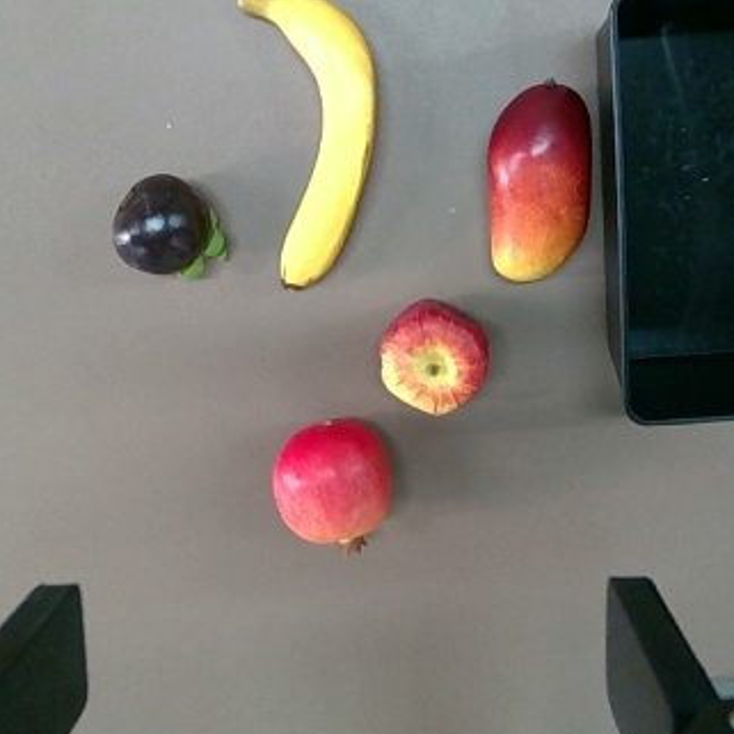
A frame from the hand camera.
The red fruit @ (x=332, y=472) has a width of 75 millimeters.
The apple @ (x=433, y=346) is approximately 68 millimeters in width.
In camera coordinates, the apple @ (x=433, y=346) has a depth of 541 millimeters.
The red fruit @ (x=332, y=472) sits 557 millimeters from the camera.
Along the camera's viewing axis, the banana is 536 millimeters out.
